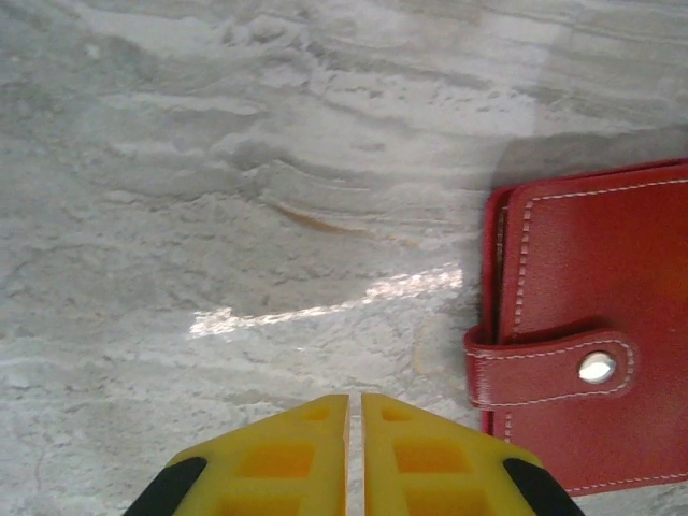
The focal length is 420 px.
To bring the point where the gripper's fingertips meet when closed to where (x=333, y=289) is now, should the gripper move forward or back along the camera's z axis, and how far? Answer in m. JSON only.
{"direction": "forward", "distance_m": 0.023}

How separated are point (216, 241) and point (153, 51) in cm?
4.4

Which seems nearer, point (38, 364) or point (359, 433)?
point (38, 364)

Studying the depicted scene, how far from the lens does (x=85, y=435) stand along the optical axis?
0.120 metres

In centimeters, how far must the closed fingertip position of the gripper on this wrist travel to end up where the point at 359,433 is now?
4.9

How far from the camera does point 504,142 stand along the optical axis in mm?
109

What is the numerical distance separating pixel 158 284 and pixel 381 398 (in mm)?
63

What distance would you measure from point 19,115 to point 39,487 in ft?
0.348

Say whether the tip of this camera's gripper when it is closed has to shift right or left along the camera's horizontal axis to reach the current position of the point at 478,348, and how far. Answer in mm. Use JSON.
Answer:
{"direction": "right", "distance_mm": 34}

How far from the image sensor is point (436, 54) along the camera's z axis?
98 mm

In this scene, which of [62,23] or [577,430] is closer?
[62,23]

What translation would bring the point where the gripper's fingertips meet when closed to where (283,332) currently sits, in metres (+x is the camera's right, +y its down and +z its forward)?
(-0.020, -0.014, 0.025)

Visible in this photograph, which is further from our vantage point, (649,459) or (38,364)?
(649,459)

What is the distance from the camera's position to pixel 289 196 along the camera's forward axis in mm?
105

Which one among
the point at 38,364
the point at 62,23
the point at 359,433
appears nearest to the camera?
the point at 62,23

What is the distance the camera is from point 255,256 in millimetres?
109

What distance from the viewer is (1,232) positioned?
0.315 feet

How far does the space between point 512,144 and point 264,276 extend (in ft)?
0.241

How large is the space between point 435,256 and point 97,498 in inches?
4.97

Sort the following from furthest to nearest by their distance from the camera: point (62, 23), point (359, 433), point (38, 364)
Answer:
1. point (359, 433)
2. point (38, 364)
3. point (62, 23)

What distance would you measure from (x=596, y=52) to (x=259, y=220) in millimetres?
94

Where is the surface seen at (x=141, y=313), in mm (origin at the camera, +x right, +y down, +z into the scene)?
(-54, 14, 109)

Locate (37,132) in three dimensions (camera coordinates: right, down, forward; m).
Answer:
(-0.067, -0.027, 0.090)

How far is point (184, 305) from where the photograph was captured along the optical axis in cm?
11.0

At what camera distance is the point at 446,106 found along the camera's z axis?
0.338ft

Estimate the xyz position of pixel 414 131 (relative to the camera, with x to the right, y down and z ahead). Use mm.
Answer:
(16, -31, 104)

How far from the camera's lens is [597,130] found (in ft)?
0.368
